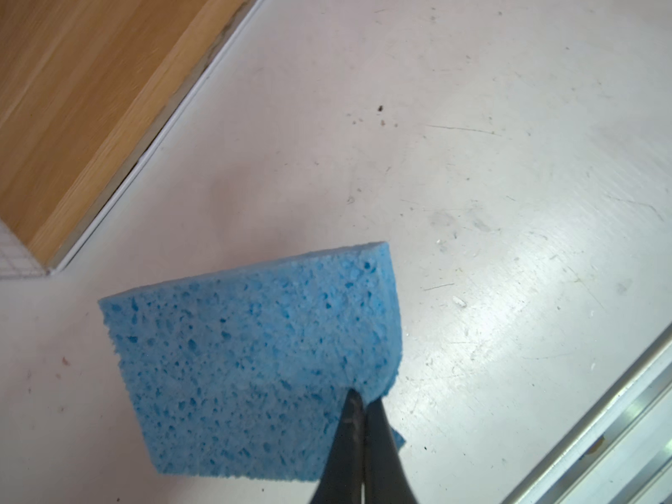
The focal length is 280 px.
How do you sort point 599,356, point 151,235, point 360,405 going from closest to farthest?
point 360,405, point 599,356, point 151,235

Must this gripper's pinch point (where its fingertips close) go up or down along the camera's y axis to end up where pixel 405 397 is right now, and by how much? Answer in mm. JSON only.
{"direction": "down", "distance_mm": 44}

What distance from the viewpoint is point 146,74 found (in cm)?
21.6

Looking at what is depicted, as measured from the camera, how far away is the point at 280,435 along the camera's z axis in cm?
10.8

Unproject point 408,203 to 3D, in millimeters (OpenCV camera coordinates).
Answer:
(51, -31, 192)

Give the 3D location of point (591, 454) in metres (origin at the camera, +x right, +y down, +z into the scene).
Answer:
(0.165, 0.122, 0.169)

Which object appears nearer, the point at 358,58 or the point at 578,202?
the point at 578,202

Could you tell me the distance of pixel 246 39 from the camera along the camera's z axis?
0.21 meters

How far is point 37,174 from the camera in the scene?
233 millimetres

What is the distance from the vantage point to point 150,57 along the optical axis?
0.706ft

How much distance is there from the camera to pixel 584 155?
0.17 m

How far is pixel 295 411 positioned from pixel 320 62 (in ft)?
0.68

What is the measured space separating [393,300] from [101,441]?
0.28 metres

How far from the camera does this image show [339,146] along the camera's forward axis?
0.661 feet

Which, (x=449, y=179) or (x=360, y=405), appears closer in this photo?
(x=360, y=405)

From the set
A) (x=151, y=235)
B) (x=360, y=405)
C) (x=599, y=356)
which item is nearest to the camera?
(x=360, y=405)

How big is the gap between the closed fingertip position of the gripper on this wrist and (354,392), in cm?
0.9

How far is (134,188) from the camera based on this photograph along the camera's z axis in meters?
0.23

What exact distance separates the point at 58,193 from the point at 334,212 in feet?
0.68

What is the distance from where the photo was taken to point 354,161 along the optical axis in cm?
19.9

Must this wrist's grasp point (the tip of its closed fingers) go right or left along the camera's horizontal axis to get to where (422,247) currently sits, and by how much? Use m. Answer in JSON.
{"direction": "right", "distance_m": 0.052}

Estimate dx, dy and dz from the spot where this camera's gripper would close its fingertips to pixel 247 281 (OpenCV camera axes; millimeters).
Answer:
(-39, -40, 9)

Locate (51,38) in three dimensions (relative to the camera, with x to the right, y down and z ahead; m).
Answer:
(-0.214, -0.151, 0.232)

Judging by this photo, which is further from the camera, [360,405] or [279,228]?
[279,228]

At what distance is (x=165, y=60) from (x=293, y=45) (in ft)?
0.30

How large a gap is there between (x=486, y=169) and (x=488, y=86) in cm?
5.3

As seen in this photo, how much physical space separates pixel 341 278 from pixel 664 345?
0.724 ft
